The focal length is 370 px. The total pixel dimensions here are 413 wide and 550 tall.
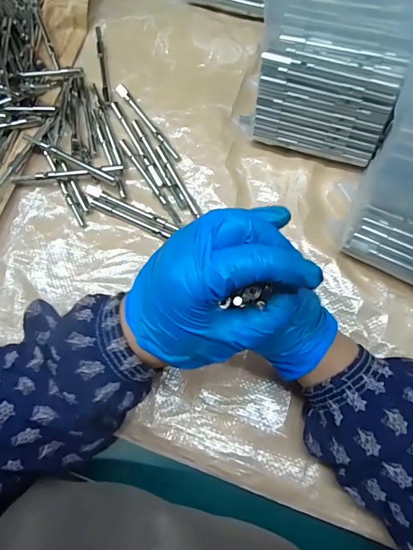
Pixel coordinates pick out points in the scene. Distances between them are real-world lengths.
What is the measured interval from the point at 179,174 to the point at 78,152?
10.7 centimetres

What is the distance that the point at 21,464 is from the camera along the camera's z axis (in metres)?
0.254

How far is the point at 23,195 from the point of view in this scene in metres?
0.371

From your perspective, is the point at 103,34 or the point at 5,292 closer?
the point at 5,292

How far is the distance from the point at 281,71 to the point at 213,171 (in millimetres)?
110

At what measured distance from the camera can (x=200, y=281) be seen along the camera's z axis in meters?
0.192

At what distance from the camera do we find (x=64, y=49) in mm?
403

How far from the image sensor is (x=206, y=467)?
0.310 meters

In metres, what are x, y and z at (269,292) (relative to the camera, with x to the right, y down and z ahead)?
(0.036, 0.009, 0.219)

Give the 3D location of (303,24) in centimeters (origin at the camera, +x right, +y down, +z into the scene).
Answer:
(8.6, -22.3, 31.2)

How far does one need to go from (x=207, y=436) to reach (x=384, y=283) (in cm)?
20.3

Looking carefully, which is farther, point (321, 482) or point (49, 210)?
point (49, 210)

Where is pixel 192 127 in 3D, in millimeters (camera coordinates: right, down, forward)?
(-15, -157, 378)

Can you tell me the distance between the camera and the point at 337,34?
308mm

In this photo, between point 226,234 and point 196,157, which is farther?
point 196,157

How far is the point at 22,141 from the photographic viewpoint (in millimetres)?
371

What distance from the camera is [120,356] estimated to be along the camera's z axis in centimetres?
23.8

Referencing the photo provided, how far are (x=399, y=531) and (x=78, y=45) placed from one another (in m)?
0.541

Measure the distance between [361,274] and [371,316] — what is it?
3.9 cm

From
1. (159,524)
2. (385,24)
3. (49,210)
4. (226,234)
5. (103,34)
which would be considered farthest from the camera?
(103,34)

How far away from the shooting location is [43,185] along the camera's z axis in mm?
381

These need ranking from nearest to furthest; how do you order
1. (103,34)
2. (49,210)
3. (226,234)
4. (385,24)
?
(226,234) < (385,24) < (49,210) < (103,34)

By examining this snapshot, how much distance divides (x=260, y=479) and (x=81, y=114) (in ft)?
1.253
